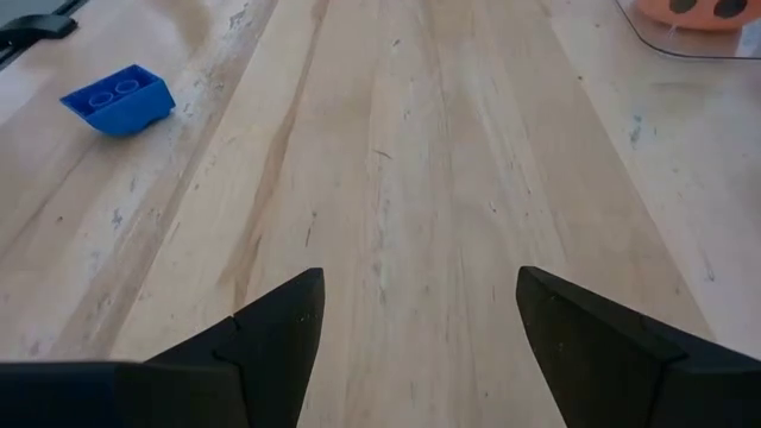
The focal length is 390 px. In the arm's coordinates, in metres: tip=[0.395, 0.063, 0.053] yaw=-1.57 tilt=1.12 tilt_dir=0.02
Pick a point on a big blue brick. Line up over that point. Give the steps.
Big blue brick: pixel (125, 101)
Going straight down, the gripper lands at: (417, 358)
Offset right in the picture ≈ -0.159 m
Offset up in the picture ≈ 0.138 m
Picture right, in the arm's axes = (cos(yaw), sin(yaw)) = (cos(-1.57), sin(-1.57)) = (0.001, -1.000)
Picture up, in the arm's axes = (-sin(yaw), cos(yaw)) = (1.000, 0.001)
Move = offset right * picture right + offset up * picture up = -0.159 * (0.001, -1.000) + 0.138 * (1.000, 0.001) = (0.138, 0.159) m
Goal = tip + move = (0.395, 0.063) + (0.138, 0.159) = (0.533, 0.222) m
Distance to move = sqrt(0.138^2 + 0.159^2) = 0.211 m
Lined up before moving (within 0.02 m)? 0.211 >= 0.02, so no
